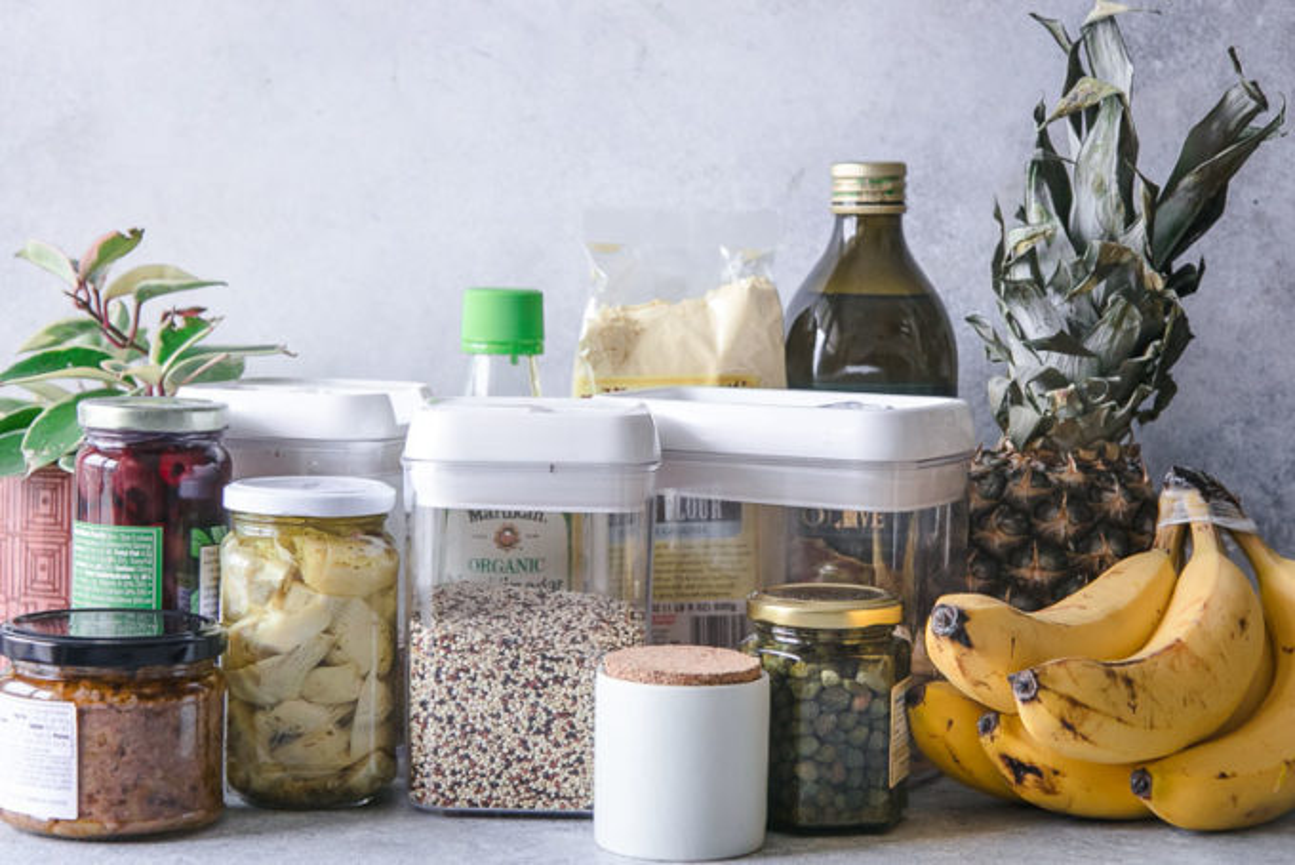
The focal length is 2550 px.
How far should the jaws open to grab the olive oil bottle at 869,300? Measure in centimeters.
7.3 centimeters
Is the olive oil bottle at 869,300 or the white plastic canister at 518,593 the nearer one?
The white plastic canister
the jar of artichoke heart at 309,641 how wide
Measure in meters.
0.070 meters
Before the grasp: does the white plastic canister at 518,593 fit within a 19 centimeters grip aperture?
Yes
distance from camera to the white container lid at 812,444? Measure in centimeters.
110.4 centimeters
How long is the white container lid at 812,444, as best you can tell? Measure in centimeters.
16.5 centimeters
